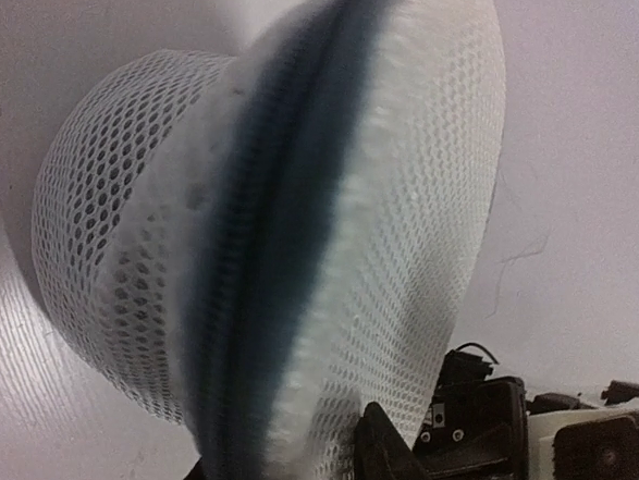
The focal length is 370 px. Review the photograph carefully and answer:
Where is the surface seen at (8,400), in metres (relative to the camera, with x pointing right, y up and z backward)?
(-0.130, -0.069, -0.107)

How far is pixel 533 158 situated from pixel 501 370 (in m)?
0.445

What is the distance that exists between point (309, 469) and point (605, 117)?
2.388 feet

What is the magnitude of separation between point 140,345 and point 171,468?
16.7 centimetres

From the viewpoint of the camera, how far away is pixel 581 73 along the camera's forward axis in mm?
509

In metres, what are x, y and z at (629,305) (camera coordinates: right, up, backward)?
(0.603, -0.132, -0.542)

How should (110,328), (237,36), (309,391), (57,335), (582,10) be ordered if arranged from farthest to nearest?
(582,10) → (237,36) → (57,335) → (110,328) → (309,391)

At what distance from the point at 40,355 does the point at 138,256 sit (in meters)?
0.100

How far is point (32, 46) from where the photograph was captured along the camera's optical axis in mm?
98

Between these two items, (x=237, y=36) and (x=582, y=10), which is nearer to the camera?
(x=237, y=36)

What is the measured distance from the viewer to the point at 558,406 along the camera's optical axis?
24.4 cm

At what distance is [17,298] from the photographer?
11.2cm

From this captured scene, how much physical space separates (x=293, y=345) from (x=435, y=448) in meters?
0.141

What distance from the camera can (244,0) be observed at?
18.9 cm

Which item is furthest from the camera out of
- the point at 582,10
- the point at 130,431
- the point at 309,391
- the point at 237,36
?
the point at 582,10

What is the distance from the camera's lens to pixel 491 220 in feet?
2.178

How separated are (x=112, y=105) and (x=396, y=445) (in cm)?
12.8

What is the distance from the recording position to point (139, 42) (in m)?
0.140

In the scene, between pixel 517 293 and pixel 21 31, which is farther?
pixel 517 293

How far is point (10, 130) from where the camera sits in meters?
0.100

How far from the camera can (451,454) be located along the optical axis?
0.147 metres

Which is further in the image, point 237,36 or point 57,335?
point 237,36

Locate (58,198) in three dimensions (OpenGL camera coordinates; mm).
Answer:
(-85, 13, -100)
